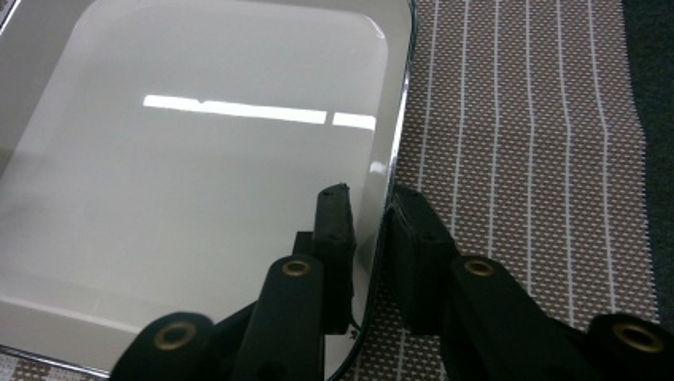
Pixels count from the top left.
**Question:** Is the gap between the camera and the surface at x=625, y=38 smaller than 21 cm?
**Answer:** Yes.

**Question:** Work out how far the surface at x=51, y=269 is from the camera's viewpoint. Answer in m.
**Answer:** Around 0.121 m.

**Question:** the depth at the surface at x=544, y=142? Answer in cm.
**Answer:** Around 13.2 cm.

